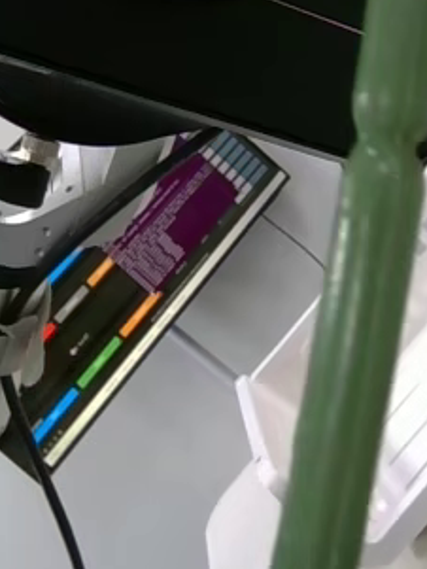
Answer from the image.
### Is distance camera to the point at (159, 286) smaller than 500 centimetres?
Yes.

### I want to know how far the point at (84, 293) is from the camera. Use cm. No need to be exact. Don't use digits.
Two hundred three centimetres.

### I need to know: is the point at (426, 505) over 100 centimetres from the camera?
No.

### How far away from the viewer does the point at (312, 135) sit, in cm? No need to be exact. Don't use digits.
Twelve centimetres.

### Work out how far the point at (274, 310) is from the camera's viewpoint. Use cm. No need to be exact. Don't use digits.
Two hundred forty-eight centimetres.

### What's the z-distance of the point at (229, 433) from the camera, in cm? No need to be exact. Don't use digits.
Two hundred sixty-one centimetres.

### Please report the distance between the lens and the point at (176, 80). Use cm. No need to be exact. Don't use digits.
Ten centimetres.

